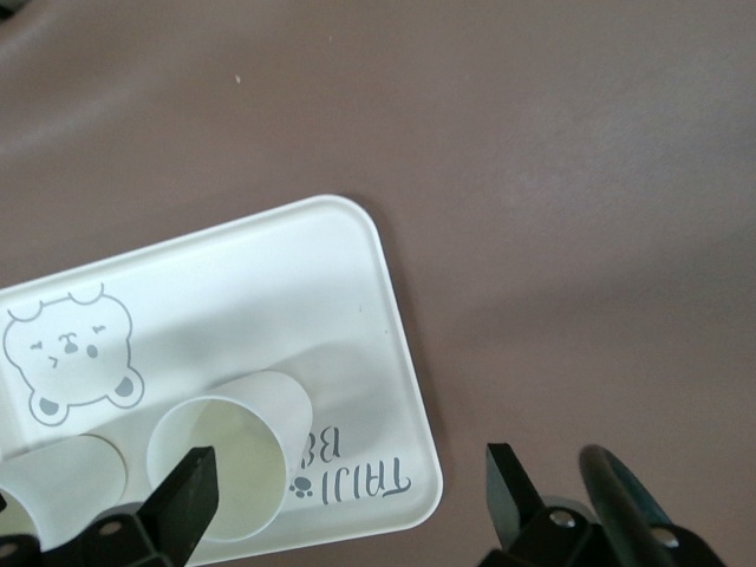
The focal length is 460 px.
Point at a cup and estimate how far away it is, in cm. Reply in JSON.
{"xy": [253, 440], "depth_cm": 30.6}
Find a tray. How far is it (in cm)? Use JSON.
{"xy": [281, 288], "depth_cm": 30.1}
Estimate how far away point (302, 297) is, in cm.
30.0
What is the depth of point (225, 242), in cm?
30.3
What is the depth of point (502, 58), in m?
0.275
